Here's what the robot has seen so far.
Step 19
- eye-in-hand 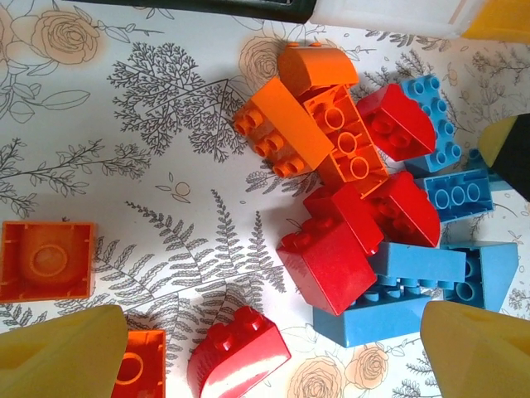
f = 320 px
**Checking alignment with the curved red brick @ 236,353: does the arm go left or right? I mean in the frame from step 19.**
left

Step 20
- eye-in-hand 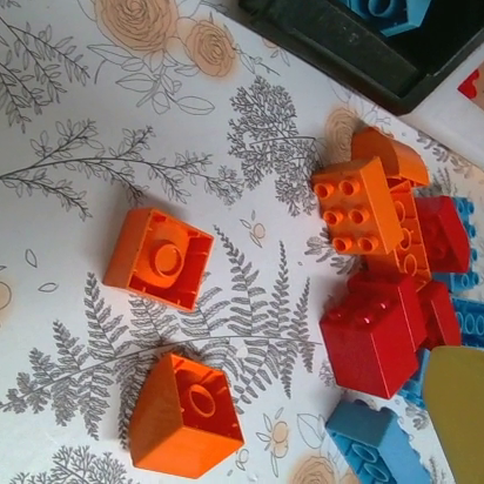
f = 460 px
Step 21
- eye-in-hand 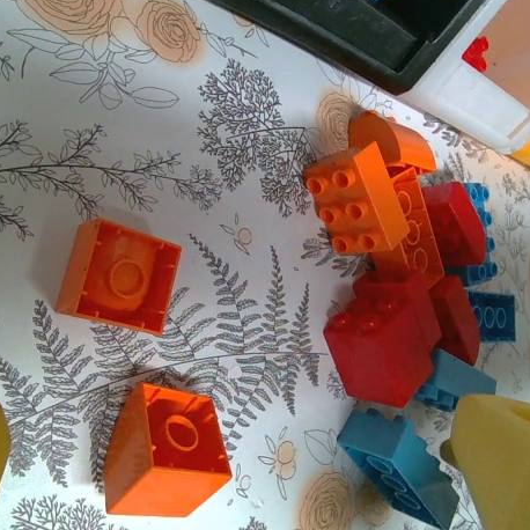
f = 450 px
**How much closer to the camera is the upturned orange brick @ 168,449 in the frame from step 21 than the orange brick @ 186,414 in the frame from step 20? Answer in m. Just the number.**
0.023

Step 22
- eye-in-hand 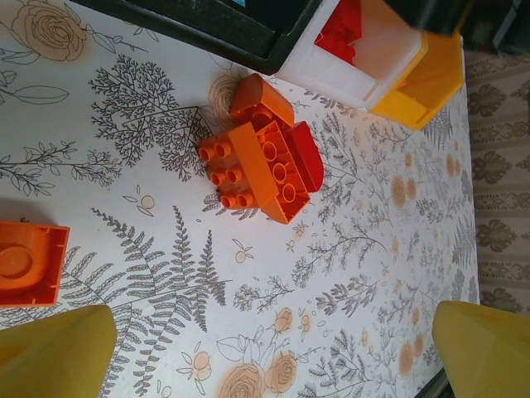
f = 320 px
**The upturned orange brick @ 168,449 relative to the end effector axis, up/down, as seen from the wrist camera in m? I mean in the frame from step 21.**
down: 0.048

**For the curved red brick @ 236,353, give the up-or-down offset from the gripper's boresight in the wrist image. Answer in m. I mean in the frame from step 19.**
down: 0.051

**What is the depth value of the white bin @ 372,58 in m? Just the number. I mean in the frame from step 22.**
0.280

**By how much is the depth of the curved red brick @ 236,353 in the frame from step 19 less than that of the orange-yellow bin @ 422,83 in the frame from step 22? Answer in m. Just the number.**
0.225

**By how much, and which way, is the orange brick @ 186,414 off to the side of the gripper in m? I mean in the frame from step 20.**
left: 0.003

